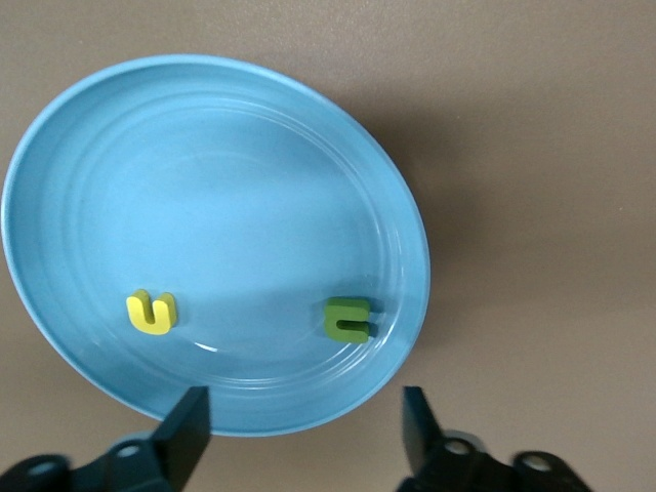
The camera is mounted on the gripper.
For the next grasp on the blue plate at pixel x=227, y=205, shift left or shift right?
The answer is left.
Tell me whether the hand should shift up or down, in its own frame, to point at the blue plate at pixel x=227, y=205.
In the gripper's own frame, pointing straight at the blue plate at pixel x=227, y=205 requires the gripper to move up.
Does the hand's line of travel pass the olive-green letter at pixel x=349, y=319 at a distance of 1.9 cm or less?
nope
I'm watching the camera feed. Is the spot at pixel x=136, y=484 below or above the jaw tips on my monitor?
In the picture, the spot at pixel x=136, y=484 is below the jaw tips.
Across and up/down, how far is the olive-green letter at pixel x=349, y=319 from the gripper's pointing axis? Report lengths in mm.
Move the gripper 19 mm to the right and 24 mm up.
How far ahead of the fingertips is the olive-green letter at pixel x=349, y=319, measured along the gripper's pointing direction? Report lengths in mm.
42 mm ahead.
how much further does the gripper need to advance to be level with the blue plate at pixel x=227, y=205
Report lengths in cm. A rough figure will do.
I'd say 3 cm.
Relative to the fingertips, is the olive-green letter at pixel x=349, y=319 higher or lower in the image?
The olive-green letter at pixel x=349, y=319 is higher in the image.
